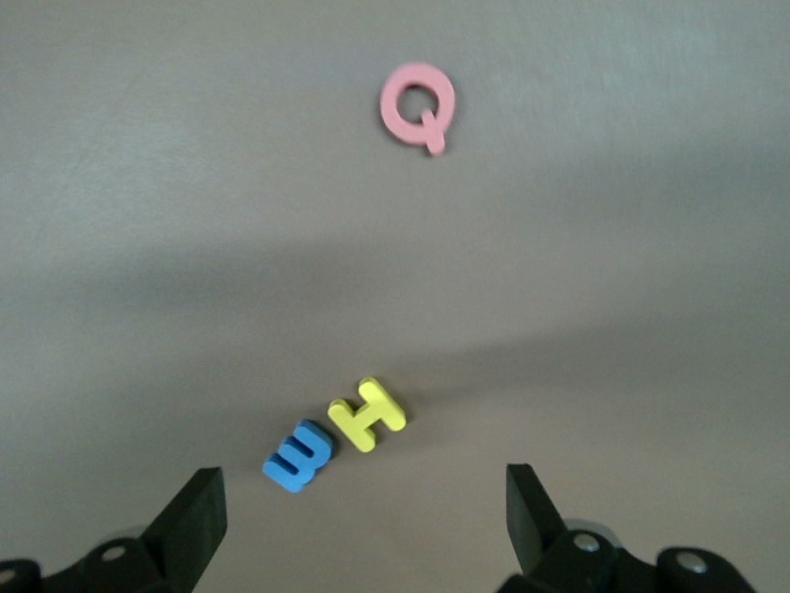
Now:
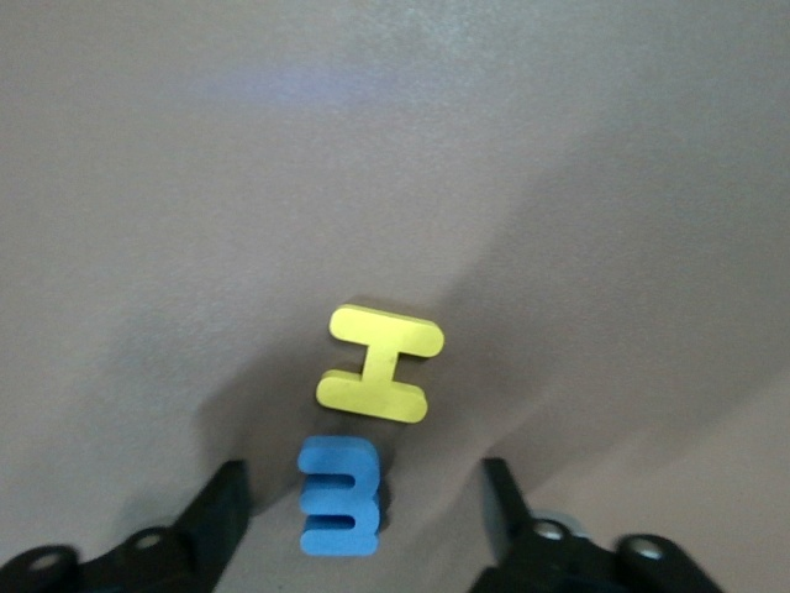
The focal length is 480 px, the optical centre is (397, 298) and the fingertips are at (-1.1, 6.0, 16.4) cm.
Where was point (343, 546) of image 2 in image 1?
[283, 480]
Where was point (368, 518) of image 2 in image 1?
[306, 476]
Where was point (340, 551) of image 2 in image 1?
[279, 481]
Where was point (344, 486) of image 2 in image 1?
[306, 454]
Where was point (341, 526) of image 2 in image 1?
[290, 471]
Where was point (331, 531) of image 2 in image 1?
[283, 470]
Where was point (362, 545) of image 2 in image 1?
[292, 486]
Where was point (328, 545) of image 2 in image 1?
[276, 475]
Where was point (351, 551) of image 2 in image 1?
[284, 485]
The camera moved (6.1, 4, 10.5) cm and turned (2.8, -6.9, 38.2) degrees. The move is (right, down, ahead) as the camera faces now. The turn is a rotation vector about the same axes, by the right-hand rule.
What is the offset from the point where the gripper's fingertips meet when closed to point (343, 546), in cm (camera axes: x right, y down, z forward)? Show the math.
Same point in image 1: (283, 480)
Lens distortion: small
Without the rotation = (283, 480) rotated by (-2.8, 6.9, -38.2) degrees = (482, 518)
Parallax in x = 482 - 343 = 139 px
Pixels from centre = 482 - 397 = 85 px
Depth = (focal length * move right - pixels from centre * move ahead) / parallax = (480 * 6.1 - 85 * 10.5) / 139 = (2928 - 892.5) / 139 = 2035.5 / 139 = 14.6 cm
Right of the camera = (x - centre x) * depth / focal length = (343 - 397) * 14.6 / 480 = -1.6 cm
Down from the camera = (y - centre y) * depth / focal length = (546 - 298) * 14.6 / 480 = 7.5 cm
From the fingertips = (right, down, depth) - fingertips = (-1.6, 7.5, 14.6) - (-1.1, 6.0, 16.4) = (-0.5, 1.5, -1.8) cm
Would the fingertips close on that exact spot? maybe
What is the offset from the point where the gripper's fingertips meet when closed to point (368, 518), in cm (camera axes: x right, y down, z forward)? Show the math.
Same point in image 1: (306, 476)
Lens distortion: small
Without the rotation = (306, 476) rotated by (-2.8, 6.9, -38.2) degrees = (498, 502)
Parallax in x = 498 - 368 = 130 px
Pixels from centre = 498 - 397 = 101 px
Depth = (focal length * move right - pixels from centre * move ahead) / parallax = (480 * 6.1 - 101 * 10.5) / 130 = (2928 - 1060.5) / 130 = 1867.5 / 130 = 14.4 cm
Right of the camera = (x - centre x) * depth / focal length = (368 - 397) * 14.4 / 480 = -0.9 cm
Down from the camera = (y - centre y) * depth / focal length = (518 - 298) * 14.4 / 480 = 6.6 cm
From the fingertips = (right, down, depth) - fingertips = (-0.9, 6.6, 14.4) - (-1.1, 6.0, 16.4) = (0.2, 0.6, -2.0) cm
Would the fingertips close on that exact spot? yes
